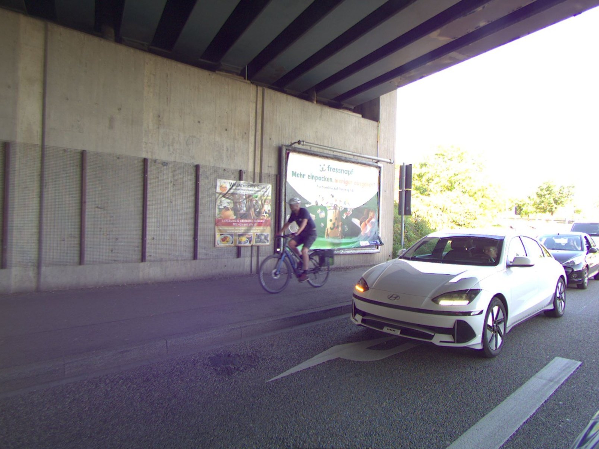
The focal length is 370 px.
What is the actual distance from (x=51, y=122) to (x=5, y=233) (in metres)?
1.93

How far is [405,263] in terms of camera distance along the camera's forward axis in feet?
16.9

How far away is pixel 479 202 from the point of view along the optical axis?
49.7 metres

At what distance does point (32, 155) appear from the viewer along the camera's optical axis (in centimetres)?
651

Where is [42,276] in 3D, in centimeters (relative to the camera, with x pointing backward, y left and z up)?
(-661, 439, -85)

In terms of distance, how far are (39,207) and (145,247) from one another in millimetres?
1832

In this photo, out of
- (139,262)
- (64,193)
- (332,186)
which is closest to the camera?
(64,193)

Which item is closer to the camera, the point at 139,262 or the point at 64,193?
the point at 64,193

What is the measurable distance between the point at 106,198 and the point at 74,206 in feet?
1.72

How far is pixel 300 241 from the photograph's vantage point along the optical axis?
303 inches

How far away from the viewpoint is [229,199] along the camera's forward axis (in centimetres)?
867

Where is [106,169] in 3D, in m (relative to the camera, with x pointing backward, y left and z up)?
(-7.13, 3.60, 0.99)

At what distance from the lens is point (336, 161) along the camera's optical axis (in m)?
10.5

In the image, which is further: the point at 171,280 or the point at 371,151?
the point at 371,151

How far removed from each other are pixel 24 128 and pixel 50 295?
2709 mm

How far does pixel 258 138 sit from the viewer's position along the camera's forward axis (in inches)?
361

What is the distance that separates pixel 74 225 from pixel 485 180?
5449 centimetres

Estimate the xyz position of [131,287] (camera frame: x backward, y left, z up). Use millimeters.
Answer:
(-7036, 3087, -1123)

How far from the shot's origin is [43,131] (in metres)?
6.59

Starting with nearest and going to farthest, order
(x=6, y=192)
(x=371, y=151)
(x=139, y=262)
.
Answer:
1. (x=6, y=192)
2. (x=139, y=262)
3. (x=371, y=151)

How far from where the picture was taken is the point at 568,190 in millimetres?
46578

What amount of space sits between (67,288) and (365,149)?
27.5ft

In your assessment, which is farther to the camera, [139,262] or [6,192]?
[139,262]
